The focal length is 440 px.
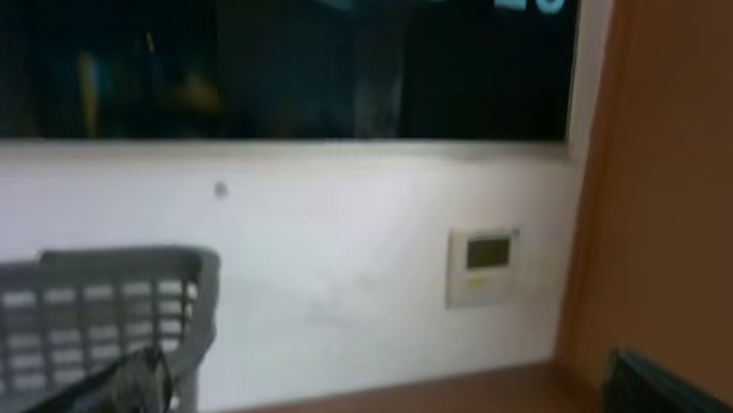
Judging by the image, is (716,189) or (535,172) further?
(535,172)

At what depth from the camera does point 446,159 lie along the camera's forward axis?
66.9cm

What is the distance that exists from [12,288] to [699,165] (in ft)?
2.69

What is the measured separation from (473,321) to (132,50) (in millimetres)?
640

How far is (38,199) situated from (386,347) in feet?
1.70

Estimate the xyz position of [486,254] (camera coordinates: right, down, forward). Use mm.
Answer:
(198, 79, 710)

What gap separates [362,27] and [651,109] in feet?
1.44

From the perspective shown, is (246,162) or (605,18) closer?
(246,162)

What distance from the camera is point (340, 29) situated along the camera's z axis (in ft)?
2.03

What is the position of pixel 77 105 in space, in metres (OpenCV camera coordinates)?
(-0.358, -0.125, 0.556)

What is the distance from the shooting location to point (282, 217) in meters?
0.62

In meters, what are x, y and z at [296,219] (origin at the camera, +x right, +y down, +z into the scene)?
(-0.098, 0.018, 0.627)

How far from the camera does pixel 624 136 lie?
66.7 centimetres

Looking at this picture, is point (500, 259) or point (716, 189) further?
point (500, 259)

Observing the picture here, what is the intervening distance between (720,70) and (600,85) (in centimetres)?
20.0

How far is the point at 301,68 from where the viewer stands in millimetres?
615

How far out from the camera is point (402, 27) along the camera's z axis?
640 mm

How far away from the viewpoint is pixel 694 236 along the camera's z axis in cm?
55.3

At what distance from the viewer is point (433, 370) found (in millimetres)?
738

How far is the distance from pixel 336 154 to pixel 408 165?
0.11 metres

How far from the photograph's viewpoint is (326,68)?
623mm
